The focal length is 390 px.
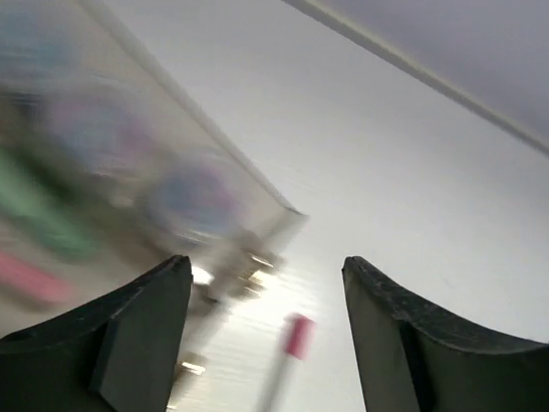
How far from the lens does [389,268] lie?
35.2 centimetres

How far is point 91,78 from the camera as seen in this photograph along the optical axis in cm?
22.1

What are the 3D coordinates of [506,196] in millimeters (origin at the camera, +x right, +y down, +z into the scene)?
(292, -12, 487)

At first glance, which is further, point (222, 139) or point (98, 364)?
point (222, 139)

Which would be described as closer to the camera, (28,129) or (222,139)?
(28,129)

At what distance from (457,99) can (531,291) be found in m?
0.259

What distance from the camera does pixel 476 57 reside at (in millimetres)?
489

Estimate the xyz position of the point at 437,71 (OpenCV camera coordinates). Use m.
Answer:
(0.213, -0.176, 0.515)

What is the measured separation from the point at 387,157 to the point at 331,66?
0.108m

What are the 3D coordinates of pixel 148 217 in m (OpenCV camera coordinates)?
(-0.069, 0.006, 0.216)

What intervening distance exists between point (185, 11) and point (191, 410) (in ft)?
1.002

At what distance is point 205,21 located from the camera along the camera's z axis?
342mm

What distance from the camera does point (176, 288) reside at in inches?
5.17

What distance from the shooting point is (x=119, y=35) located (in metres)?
0.298

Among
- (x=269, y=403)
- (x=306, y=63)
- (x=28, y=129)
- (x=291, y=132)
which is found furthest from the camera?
(x=306, y=63)

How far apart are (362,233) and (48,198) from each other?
0.802ft

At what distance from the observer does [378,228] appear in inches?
14.24

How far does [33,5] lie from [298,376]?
28.1 centimetres

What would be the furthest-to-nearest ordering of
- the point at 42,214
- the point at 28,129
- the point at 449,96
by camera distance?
the point at 449,96 → the point at 42,214 → the point at 28,129

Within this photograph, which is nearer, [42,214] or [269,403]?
[42,214]

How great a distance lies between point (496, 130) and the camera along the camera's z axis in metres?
0.532

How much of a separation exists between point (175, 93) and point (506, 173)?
430 mm

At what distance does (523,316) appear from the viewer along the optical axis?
0.426 m
